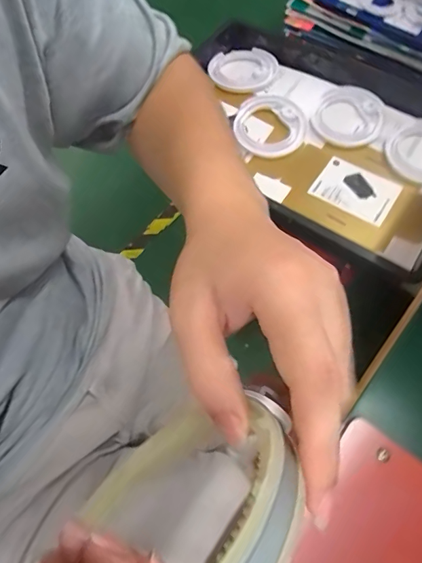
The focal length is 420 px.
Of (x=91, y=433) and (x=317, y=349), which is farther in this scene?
(x=91, y=433)

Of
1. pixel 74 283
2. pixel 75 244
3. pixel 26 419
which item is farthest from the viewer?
pixel 75 244

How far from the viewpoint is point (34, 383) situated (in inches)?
15.22

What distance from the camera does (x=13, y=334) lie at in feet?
1.21

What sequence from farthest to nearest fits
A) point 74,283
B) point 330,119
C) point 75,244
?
point 330,119, point 75,244, point 74,283

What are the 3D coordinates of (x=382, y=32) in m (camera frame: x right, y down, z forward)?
(0.514, -0.745, 1.255)

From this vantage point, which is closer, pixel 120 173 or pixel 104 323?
pixel 104 323

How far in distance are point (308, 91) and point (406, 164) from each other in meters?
0.23

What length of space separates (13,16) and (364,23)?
1337mm

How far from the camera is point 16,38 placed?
0.775 feet

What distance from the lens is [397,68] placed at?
129.8 cm

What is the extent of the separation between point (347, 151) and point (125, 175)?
1.723 ft

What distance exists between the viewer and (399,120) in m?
0.77

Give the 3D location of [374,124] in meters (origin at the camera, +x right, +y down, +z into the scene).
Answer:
(0.295, -0.283, 0.753)

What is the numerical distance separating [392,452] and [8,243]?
0.29 metres

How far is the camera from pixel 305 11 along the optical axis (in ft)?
4.23

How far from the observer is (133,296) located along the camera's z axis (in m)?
0.51

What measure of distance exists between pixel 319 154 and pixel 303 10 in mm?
815

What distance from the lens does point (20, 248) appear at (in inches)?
12.47

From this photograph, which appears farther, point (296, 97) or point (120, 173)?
point (120, 173)

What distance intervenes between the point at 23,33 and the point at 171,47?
0.478 ft

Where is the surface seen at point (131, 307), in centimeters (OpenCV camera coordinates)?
(-9.4, 3.1, 50.0)

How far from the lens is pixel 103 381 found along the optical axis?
0.44 meters
